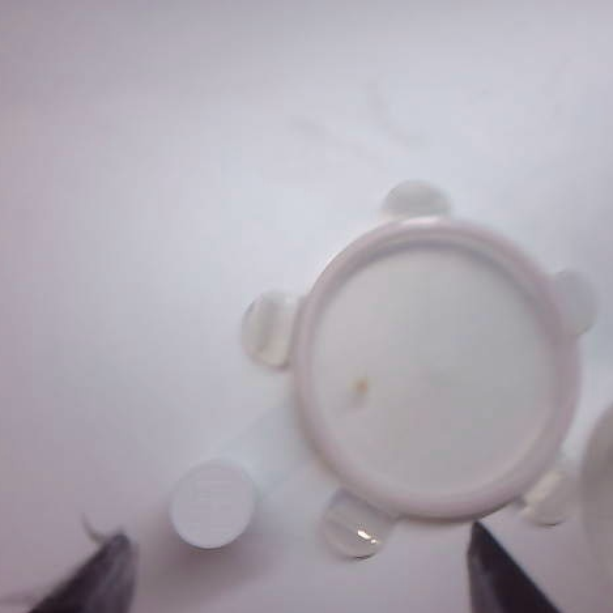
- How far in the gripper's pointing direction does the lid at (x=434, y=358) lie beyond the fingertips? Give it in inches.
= 8.1
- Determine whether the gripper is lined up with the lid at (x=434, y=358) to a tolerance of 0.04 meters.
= No.
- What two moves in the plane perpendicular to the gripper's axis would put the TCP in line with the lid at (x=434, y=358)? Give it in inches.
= 1.9 right / 3.8 down
